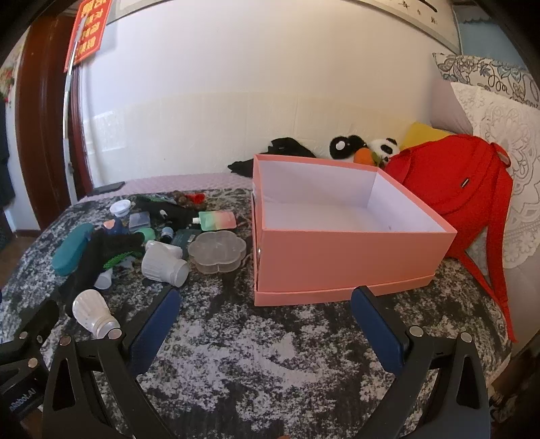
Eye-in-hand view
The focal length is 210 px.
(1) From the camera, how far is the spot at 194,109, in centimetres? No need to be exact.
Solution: Around 69 cm.
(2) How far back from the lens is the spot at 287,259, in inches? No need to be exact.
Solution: It's roughly 9 in from the lens.
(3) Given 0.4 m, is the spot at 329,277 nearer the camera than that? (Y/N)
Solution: Y
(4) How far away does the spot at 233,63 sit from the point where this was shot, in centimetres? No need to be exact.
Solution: 59 cm.
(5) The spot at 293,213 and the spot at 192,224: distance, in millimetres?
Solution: They're about 240 mm apart.
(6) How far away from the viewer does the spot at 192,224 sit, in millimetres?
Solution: 438 mm.
